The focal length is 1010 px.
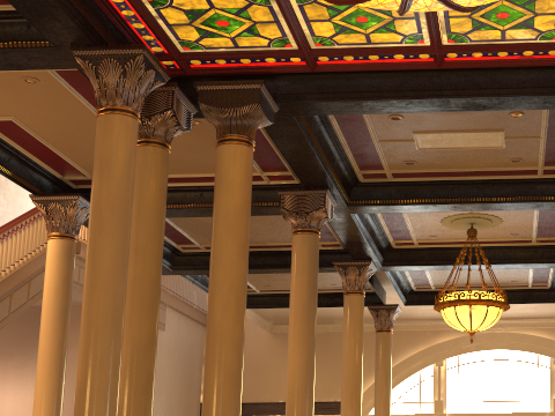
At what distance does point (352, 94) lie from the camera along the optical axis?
10.2 metres

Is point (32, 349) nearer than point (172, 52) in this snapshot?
No

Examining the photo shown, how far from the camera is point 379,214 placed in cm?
1527

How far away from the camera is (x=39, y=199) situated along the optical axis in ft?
45.7

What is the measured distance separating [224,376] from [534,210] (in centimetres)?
707

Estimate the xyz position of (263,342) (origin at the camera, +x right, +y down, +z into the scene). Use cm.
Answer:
(-28, 347, 2619)

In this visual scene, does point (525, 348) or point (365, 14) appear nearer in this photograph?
point (365, 14)

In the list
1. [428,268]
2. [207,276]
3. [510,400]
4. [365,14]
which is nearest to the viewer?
[365,14]

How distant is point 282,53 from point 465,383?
1644cm

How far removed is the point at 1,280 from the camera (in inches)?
649

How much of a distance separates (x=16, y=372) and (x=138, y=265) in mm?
11732

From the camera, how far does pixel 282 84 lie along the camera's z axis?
10381mm

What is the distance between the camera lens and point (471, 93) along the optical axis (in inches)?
392

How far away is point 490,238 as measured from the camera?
16.4 meters

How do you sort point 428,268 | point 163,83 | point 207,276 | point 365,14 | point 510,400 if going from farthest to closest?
1. point 510,400
2. point 207,276
3. point 428,268
4. point 163,83
5. point 365,14

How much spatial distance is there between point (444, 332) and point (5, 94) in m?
16.0

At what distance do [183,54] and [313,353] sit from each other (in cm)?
445

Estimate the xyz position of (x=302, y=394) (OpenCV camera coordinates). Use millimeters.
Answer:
(348, 2325, 12555)

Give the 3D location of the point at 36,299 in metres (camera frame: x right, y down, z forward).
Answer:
(-3.88, 1.57, 17.73)

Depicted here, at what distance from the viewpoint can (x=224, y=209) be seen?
384 inches

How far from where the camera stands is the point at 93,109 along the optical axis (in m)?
11.7

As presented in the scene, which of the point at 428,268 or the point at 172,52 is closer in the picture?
the point at 172,52

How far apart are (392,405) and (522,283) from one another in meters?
6.32
